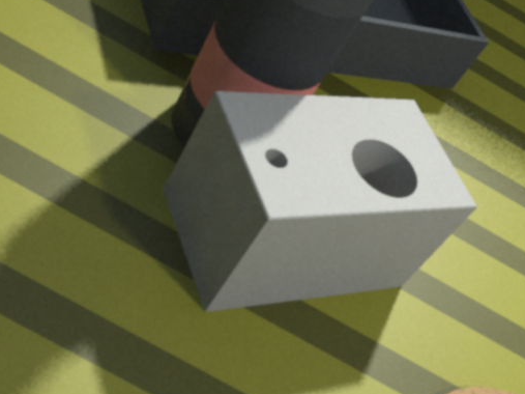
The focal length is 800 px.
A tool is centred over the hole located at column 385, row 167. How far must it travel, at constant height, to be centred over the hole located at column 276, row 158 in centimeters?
4.3 cm.

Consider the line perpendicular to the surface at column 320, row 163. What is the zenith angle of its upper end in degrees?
0 degrees.

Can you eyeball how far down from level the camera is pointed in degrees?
44 degrees.

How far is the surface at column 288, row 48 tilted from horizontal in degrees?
90 degrees.

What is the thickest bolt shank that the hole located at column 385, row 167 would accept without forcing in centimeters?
2.6 cm.

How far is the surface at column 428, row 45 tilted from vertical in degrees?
0 degrees.

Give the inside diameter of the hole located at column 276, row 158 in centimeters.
0.8 cm.

